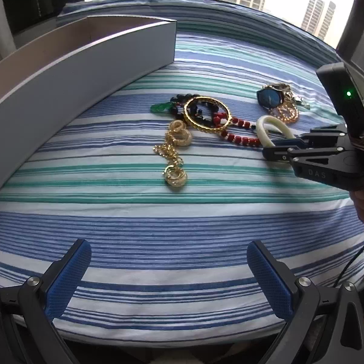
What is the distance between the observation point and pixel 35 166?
0.623ft

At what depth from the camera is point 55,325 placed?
10.8cm

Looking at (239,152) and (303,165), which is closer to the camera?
(303,165)

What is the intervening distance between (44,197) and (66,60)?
171 millimetres

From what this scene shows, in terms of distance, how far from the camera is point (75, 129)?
0.223 m

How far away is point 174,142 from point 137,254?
0.134 m

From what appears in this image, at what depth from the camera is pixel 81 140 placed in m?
0.216

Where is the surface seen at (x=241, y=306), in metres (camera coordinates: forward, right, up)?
(0.143, 0.059, -0.118)

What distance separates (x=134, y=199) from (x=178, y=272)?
84mm

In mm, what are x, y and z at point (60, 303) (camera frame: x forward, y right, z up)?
(59, -56, -57)

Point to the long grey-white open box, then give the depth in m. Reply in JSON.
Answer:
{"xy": [48, 88], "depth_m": 0.165}

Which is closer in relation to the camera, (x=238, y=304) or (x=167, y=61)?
(x=238, y=304)

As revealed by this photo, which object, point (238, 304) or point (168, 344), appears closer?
point (168, 344)

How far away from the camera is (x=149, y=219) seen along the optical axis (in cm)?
17.7

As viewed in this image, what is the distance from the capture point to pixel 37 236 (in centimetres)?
15.0

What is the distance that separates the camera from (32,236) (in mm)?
149

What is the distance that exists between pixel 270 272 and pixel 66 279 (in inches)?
4.04

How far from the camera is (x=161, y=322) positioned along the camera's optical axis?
13.0cm
